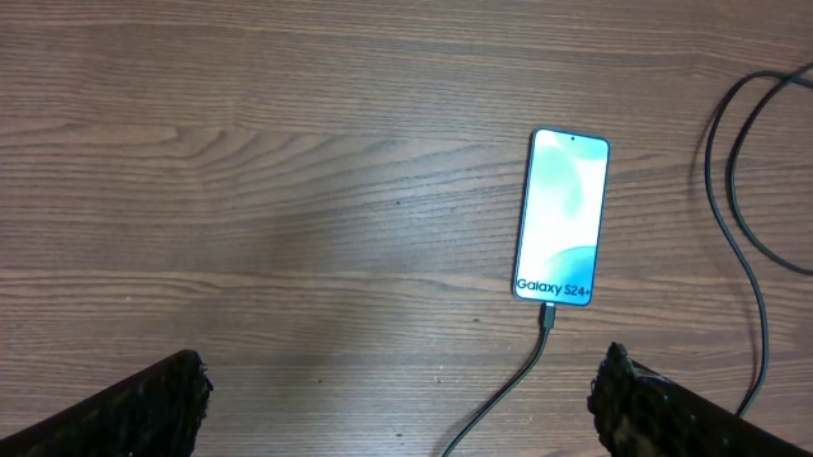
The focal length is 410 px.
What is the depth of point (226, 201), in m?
0.36
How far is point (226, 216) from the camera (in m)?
0.36
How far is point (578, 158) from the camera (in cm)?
38.4
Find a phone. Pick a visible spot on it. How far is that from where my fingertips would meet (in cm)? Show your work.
Where the fingertips would meet: pixel (403, 375), depth ≈ 9.5 cm
Phone: pixel (557, 249), depth ≈ 38.1 cm
Forward = object depth - fingertip depth = 38.1 - 9.5 = 28.6 cm
Right of the fingertips ≈ 13.9 cm
Down from the fingertips ≈ -1.5 cm
Straight-line distance = sqrt(forward^2 + right^2 + down^2) = sqrt(28.6^2 + 13.9^2 + (-1.5)^2) = 31.8 cm
